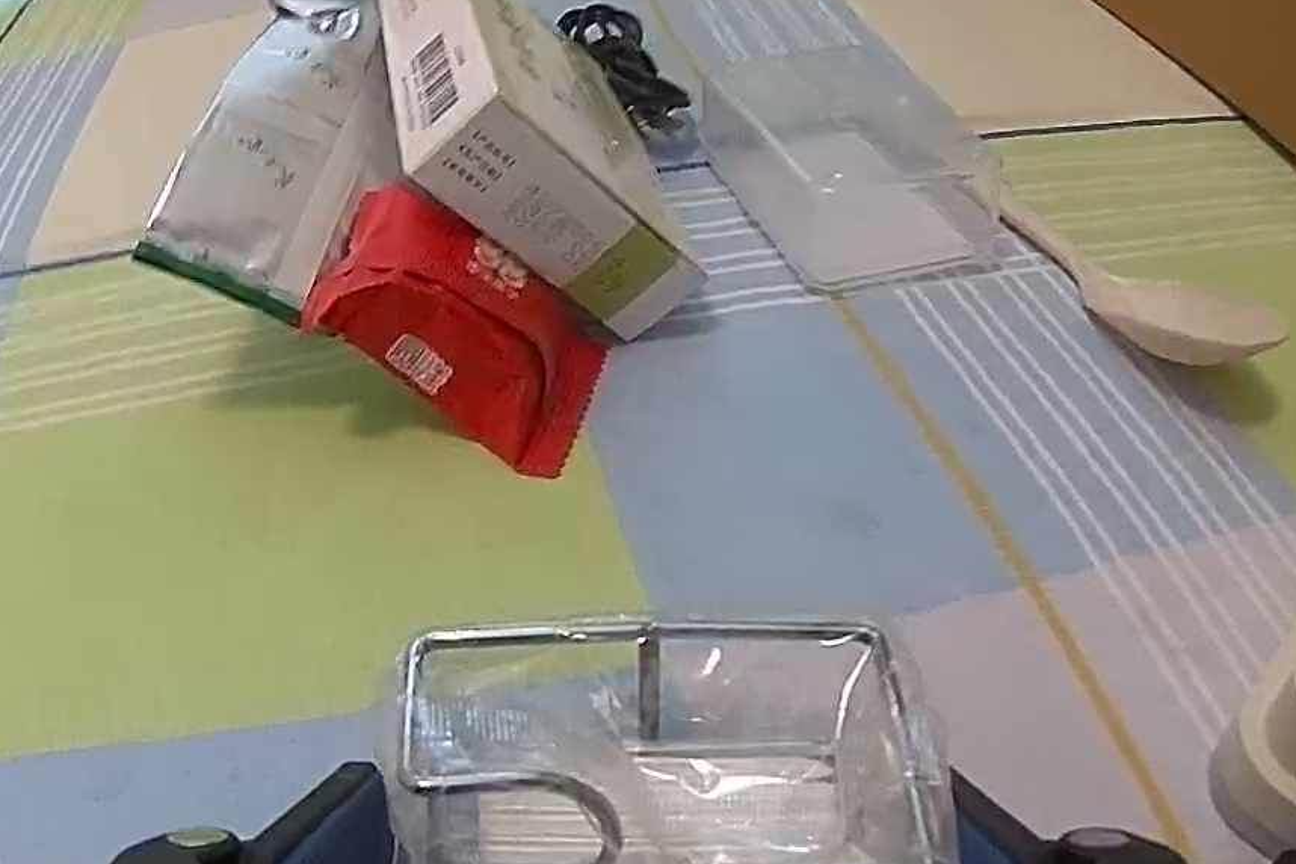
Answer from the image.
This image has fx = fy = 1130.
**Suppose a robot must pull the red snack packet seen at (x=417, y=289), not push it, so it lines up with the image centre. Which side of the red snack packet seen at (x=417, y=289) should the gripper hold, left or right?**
right

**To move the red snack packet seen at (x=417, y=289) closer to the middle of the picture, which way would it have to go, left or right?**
right

